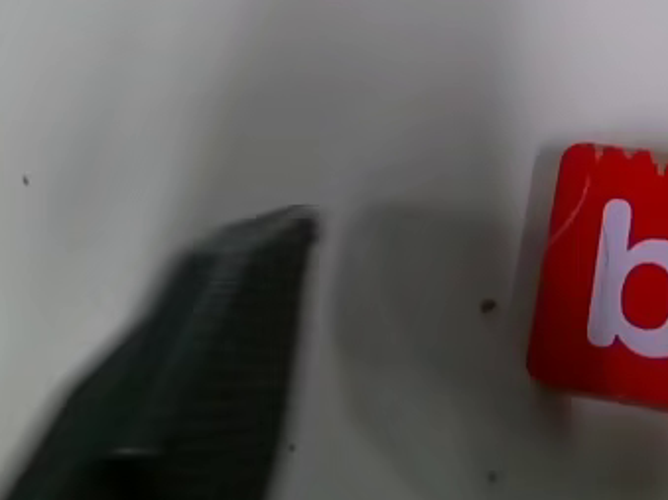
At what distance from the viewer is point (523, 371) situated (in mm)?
98

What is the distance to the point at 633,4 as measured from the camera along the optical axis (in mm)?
107

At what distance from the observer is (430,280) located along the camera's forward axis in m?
0.10

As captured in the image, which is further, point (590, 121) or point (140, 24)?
point (140, 24)

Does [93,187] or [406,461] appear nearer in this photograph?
[406,461]

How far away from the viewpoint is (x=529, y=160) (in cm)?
10.3

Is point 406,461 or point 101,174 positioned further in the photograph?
point 101,174

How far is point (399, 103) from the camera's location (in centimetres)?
11.1

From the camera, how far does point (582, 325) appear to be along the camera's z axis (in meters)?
0.09

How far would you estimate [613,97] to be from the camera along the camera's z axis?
0.337ft

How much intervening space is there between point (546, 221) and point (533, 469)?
0.03 m

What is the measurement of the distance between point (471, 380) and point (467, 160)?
0.097 ft

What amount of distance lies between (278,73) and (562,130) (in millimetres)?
44

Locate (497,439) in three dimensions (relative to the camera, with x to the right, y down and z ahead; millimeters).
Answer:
(20, 23, 96)

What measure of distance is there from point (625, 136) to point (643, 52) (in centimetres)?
1.4

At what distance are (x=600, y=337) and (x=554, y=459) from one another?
1.7 cm

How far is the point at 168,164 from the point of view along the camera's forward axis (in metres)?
0.12

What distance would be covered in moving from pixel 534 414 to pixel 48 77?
3.65 inches

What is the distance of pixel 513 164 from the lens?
0.10 m

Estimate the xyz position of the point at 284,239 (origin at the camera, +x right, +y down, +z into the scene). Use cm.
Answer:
(-0.5, -0.1, 9.2)

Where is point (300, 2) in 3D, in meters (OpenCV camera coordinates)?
(-0.005, -0.039, 0.122)
